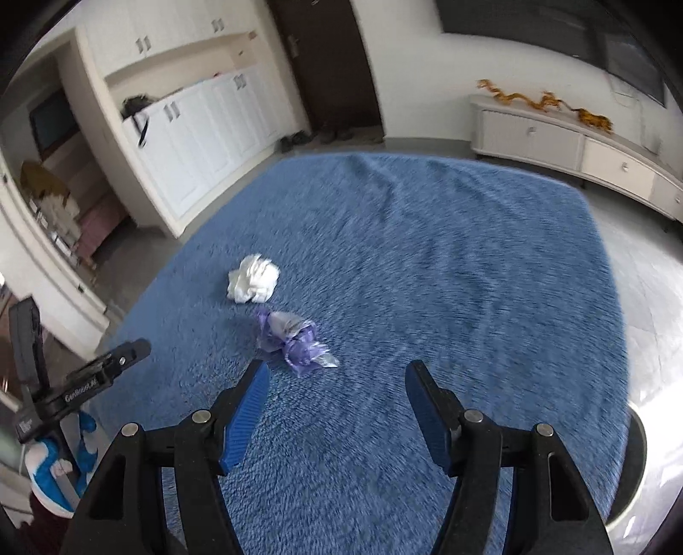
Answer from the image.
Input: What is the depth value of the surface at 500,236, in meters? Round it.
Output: 0.23 meters
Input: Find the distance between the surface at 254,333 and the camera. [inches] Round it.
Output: 9 inches
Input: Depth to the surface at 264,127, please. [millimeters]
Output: 1910 millimeters
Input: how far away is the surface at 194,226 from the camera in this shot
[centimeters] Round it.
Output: 156 centimeters
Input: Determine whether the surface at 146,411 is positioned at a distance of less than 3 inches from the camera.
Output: No
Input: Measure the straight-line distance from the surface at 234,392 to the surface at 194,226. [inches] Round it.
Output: 72 inches
